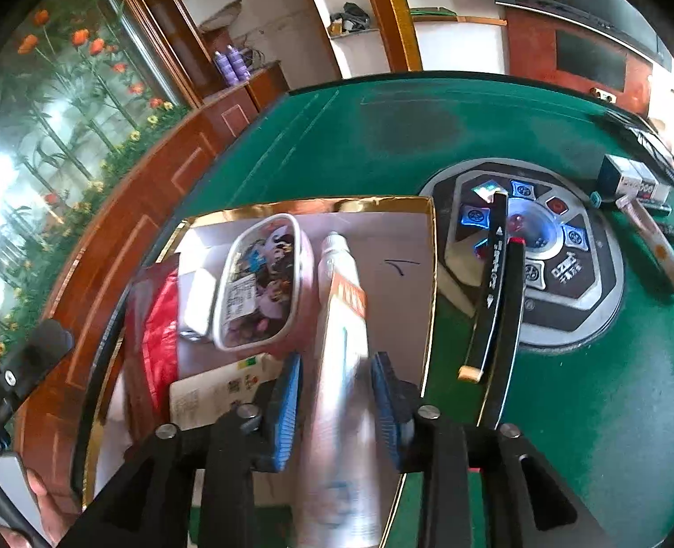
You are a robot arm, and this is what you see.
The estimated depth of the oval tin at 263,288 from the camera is 167mm.
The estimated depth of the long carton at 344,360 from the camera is 108mm.
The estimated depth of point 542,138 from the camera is 229mm.
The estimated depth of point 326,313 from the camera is 118mm.
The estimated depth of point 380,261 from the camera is 168mm.
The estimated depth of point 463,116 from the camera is 287mm.
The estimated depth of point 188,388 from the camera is 127mm.
